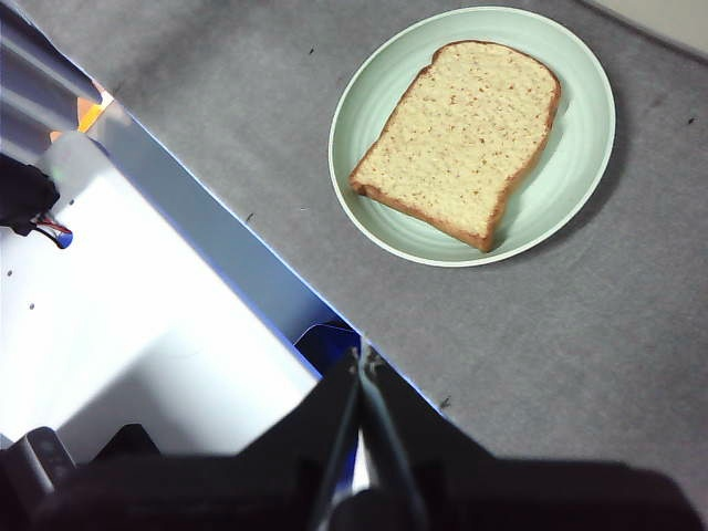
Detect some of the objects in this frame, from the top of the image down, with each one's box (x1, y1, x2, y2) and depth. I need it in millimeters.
light green plate: [329, 7, 615, 267]; 345 mm
bread slice: [350, 41, 561, 252]; 359 mm

